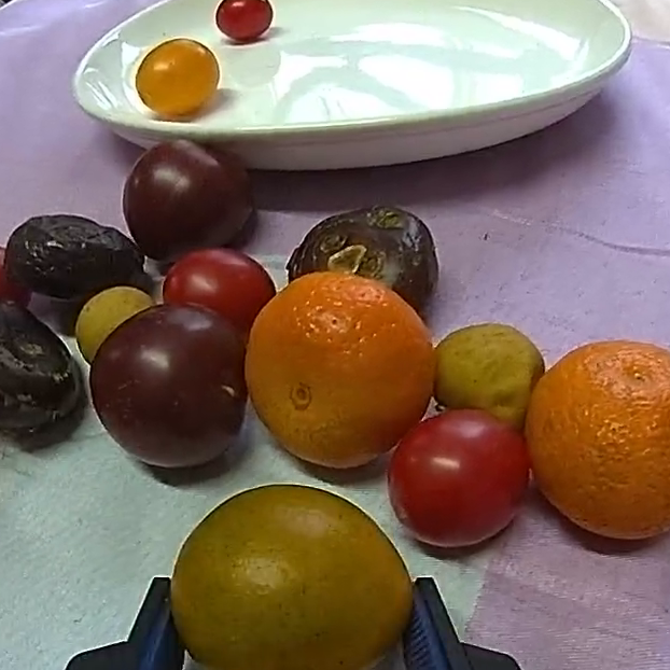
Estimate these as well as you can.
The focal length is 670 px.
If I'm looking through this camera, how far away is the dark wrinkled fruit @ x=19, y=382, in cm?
about 16.1 centimeters
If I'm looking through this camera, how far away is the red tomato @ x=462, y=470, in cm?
about 12.7 centimeters
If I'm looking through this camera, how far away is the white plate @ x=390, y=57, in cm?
about 28.4 centimeters
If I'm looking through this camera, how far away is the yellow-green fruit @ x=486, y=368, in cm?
about 14.3 centimeters
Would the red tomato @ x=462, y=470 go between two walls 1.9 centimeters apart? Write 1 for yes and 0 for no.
0
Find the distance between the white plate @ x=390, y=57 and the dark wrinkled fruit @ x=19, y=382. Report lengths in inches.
about 9.4 inches
